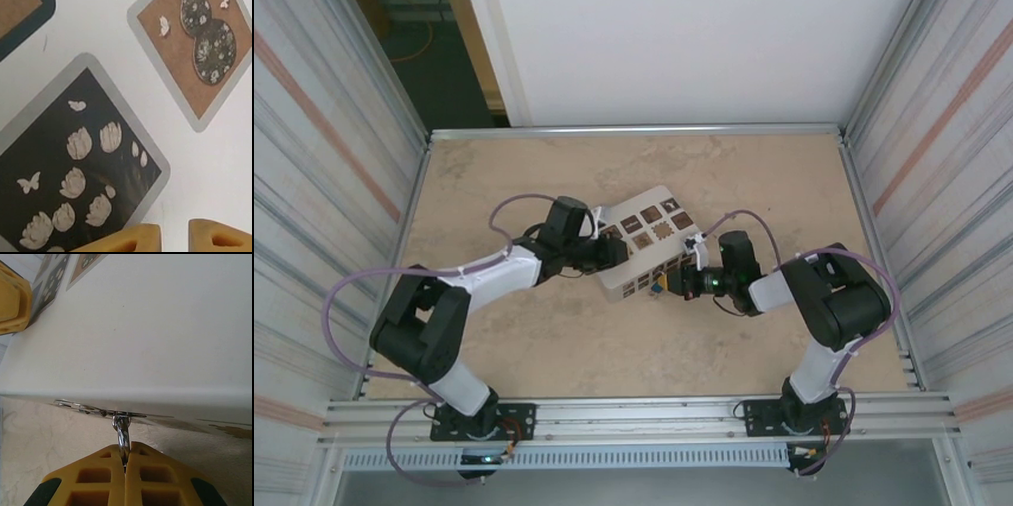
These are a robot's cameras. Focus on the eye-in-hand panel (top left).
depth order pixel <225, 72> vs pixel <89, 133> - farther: Pixel <225, 72>.
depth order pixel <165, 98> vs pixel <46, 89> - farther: Pixel <165, 98>.
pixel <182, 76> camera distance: 109 millimeters.
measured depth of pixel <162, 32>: 104 millimeters.
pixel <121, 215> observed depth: 100 millimeters.
